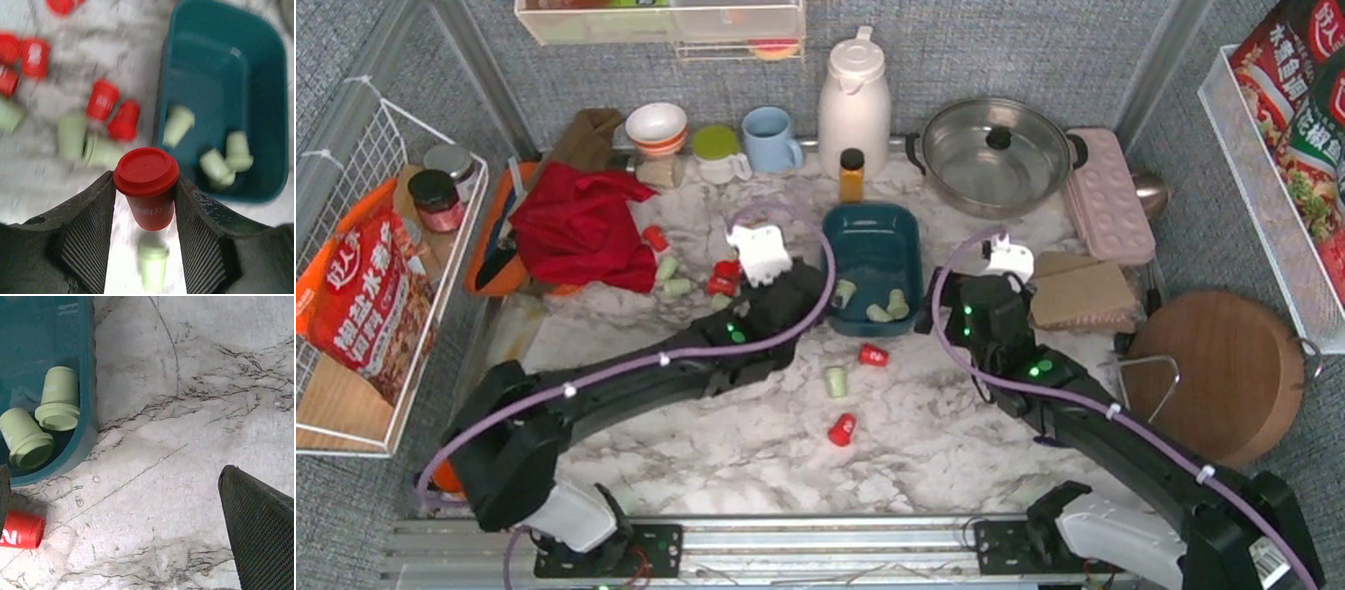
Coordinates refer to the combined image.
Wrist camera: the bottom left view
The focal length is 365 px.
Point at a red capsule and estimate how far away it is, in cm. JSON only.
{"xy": [21, 530], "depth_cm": 26.3}
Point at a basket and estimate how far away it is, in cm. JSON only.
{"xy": [86, 321], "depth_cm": 23.9}
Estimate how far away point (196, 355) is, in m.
0.285
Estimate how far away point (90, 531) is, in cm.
27.8
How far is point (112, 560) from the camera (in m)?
0.270
